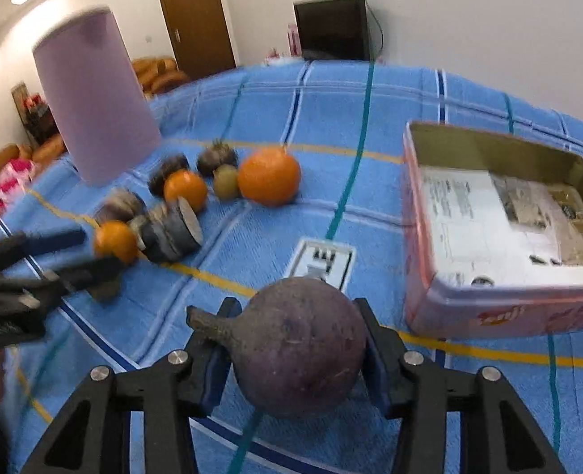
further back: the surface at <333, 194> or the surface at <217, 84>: surface at <217, 84>
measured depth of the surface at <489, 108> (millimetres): 203
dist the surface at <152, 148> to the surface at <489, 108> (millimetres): 414
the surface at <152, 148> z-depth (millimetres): 330
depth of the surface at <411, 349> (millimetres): 121
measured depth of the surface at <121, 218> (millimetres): 201
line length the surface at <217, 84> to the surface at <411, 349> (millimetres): 374
